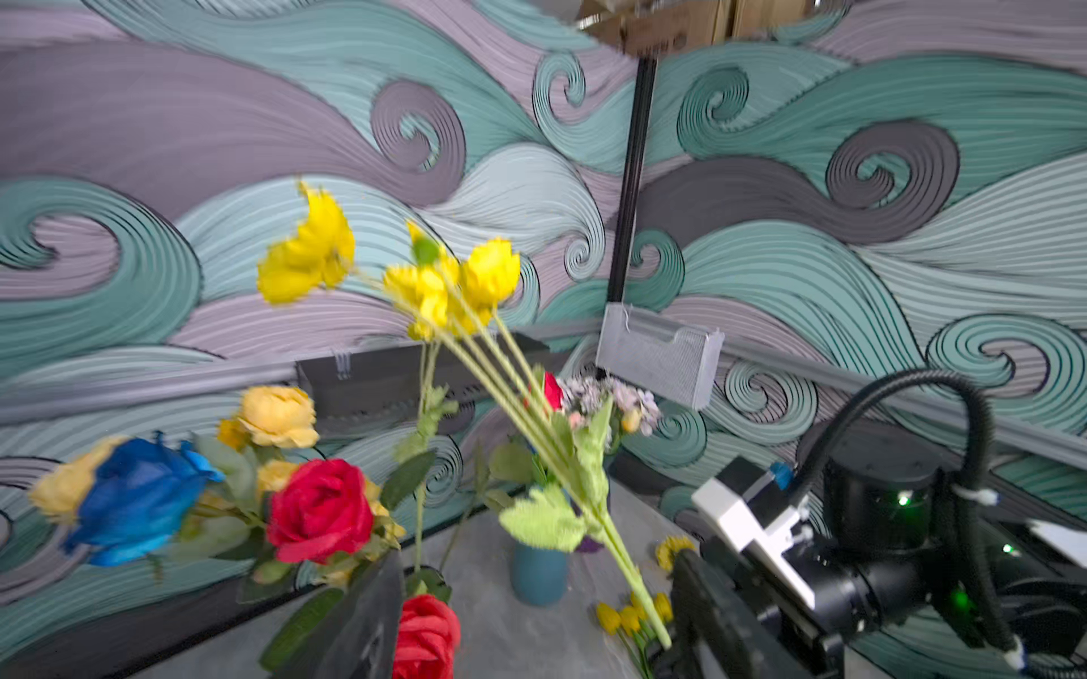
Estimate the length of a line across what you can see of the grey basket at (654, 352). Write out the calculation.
True size ≈ 27.5 cm
Edges: (599, 340), (715, 372)
Size in pixels = sqrt((715 - 599)^2 + (372 - 340)^2) = 120 px
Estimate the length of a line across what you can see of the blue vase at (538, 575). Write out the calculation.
True size ≈ 10.0 cm
Edges: (511, 570), (567, 582)
Size in pixels = sqrt((567 - 511)^2 + (582 - 570)^2) = 57 px
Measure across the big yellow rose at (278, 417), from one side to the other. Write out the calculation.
True size ≈ 4.8 cm
Edges: (278, 386), (278, 446)
Size in pixels = 446 - 386 = 60 px
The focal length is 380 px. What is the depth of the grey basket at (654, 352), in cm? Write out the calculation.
Distance from the camera = focal length * true size / size in pixels = 380 * 27.5 / 120 = 87.1 cm
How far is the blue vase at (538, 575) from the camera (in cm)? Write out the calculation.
Distance from the camera = focal length * true size / size in pixels = 380 * 10.0 / 57 = 66.7 cm
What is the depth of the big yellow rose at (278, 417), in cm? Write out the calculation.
Distance from the camera = focal length * true size / size in pixels = 380 * 4.8 / 60 = 30.4 cm
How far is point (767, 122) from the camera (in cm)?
70.1
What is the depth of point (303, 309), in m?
0.57
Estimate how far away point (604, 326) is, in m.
0.95
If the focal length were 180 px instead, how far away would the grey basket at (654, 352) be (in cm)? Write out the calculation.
Distance from the camera = focal length * true size / size in pixels = 180 * 27.5 / 120 = 41.2 cm
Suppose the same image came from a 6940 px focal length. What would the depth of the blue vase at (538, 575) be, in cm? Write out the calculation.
Distance from the camera = focal length * true size / size in pixels = 6940 * 10.0 / 57 = 1217.5 cm
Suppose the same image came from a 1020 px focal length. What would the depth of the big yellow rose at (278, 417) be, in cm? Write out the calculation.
Distance from the camera = focal length * true size / size in pixels = 1020 * 4.8 / 60 = 81.6 cm
